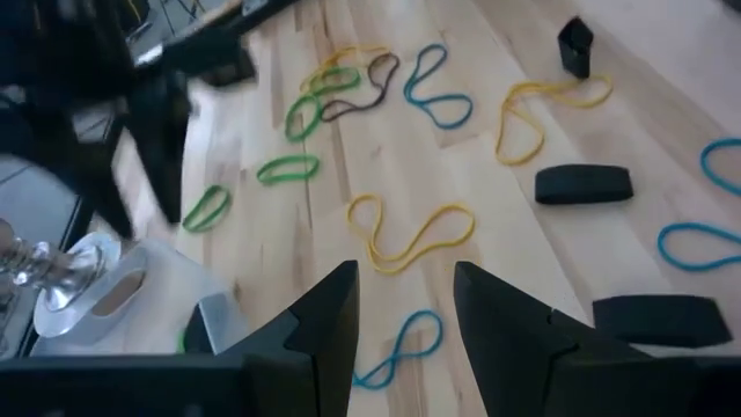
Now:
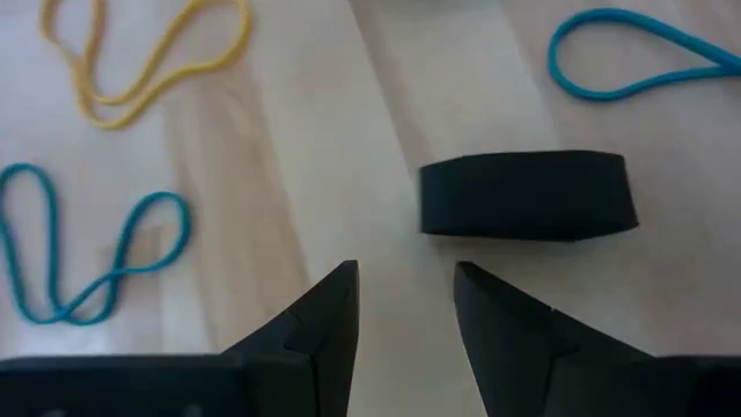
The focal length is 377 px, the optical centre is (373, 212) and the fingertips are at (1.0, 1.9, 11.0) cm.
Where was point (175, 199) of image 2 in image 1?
[433, 315]
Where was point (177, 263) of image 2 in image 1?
[435, 353]
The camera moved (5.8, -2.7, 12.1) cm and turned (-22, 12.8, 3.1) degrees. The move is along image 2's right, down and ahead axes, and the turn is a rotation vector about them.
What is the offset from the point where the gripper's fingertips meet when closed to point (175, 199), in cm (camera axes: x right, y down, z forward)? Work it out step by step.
Same point in image 1: (433, 315)
Lens distortion: small
Corrected for the turn = (433, 315) rotated by (22, -12.8, -3.1) degrees = (348, 166)
Disparity in x = 348 - 175 = 173 px
Pixels from centre = 348 - 373 = -25 px
Depth = (focal length * move right - pixels from centre * move ahead) / disparity = (377 * 5.8 - (-25) * 12.1) / 173 = (2186.6 - (-302.5)) / 173 = 2489.1 / 173 = 14.4 cm
Right of the camera = (x - centre x) * depth / focal length = (175 - 373) * 14.4 / 377 = -7.6 cm
Down from the camera = (y - centre y) * depth / focal length = (199 - 212) * 14.4 / 377 = -0.5 cm
From the fingertips = (right, down, depth) - fingertips = (-7.6, -0.5, 14.4) - (1.0, 1.9, 11.0) = (-8.6, -2.4, 3.4) cm
Between the fingers? no
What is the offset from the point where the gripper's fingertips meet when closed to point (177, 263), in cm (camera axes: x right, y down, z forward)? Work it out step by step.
Same point in image 1: (435, 353)
Lens distortion: small
Corrected for the turn = (435, 353) rotated by (22, -12.8, -3.1) degrees = (351, 200)
Disparity in x = 351 - 177 = 174 px
Pixels from centre = 351 - 373 = -22 px
Depth = (focal length * move right - pixels from centre * move ahead) / disparity = (377 * 5.8 - (-22) * 12.1) / 174 = (2186.6 - (-266.2)) / 174 = 2452.8 / 174 = 14.1 cm
Right of the camera = (x - centre x) * depth / focal length = (177 - 373) * 14.1 / 377 = -7.3 cm
Down from the camera = (y - centre y) * depth / focal length = (263 - 212) * 14.1 / 377 = 1.9 cm
From the fingertips = (right, down, depth) - fingertips = (-7.3, 1.9, 14.1) - (1.0, 1.9, 11.0) = (-8.3, 0.0, 3.1) cm
Between the fingers? no
